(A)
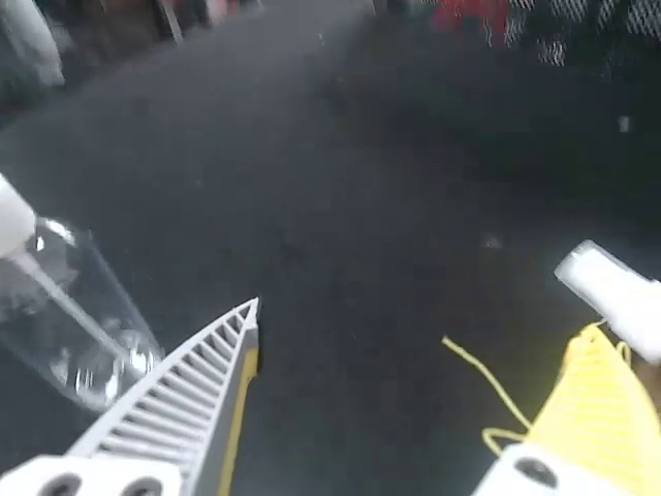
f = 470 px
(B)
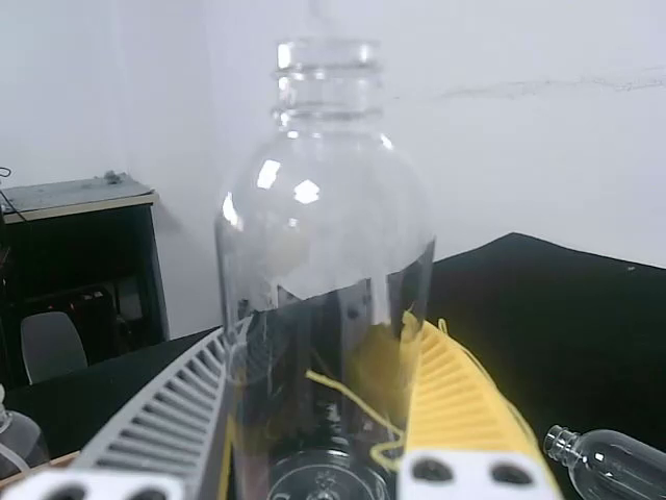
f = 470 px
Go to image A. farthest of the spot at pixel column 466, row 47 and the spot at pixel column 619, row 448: the spot at pixel column 466, row 47
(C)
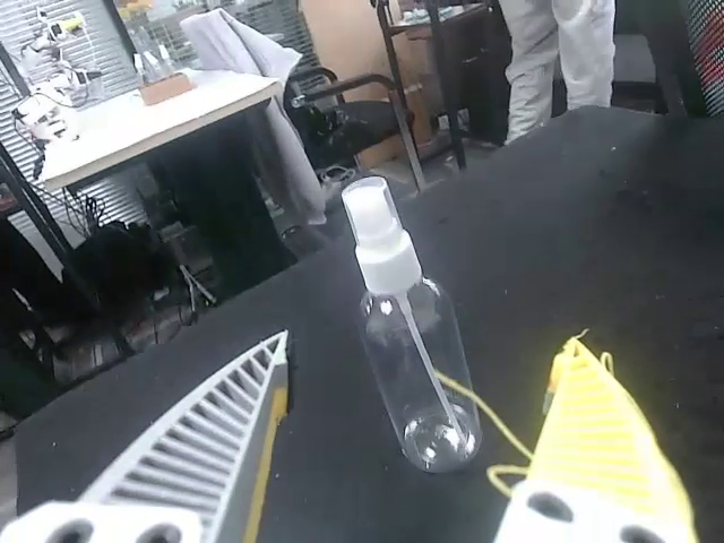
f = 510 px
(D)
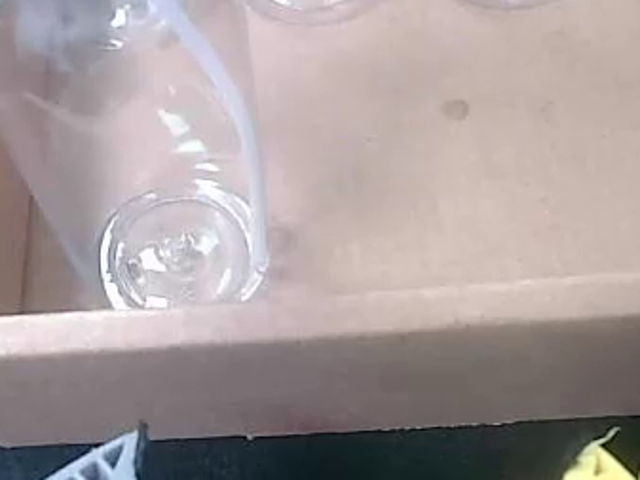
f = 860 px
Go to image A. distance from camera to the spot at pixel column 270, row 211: 28.2 centimetres
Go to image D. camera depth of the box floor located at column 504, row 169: 20.2 centimetres
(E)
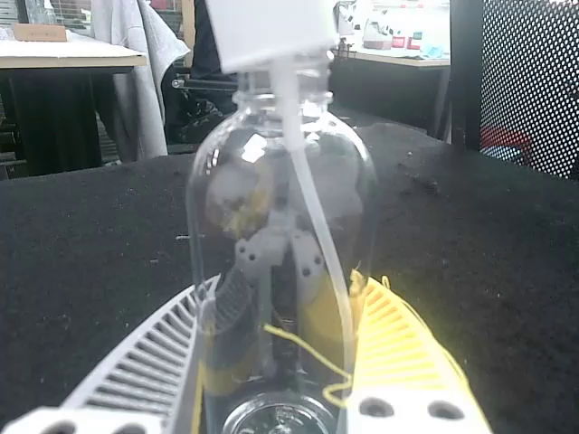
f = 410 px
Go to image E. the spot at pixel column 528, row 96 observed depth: 42.3 centimetres
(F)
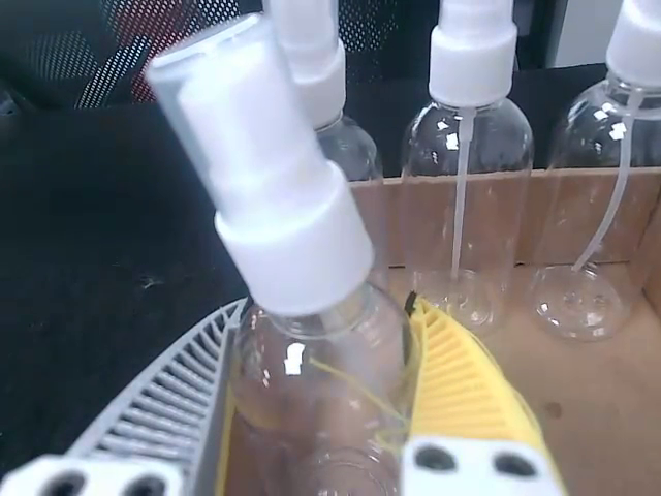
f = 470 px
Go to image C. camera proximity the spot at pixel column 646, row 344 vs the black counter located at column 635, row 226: the spot at pixel column 646, row 344
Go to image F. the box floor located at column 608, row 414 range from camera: 17.9 centimetres
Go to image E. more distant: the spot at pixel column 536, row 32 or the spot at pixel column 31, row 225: the spot at pixel column 536, row 32
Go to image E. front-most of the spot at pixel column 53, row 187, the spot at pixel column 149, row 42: the spot at pixel column 53, row 187
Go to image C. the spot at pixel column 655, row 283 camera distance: 31.3 centimetres
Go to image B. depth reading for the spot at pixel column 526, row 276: 41.5 centimetres
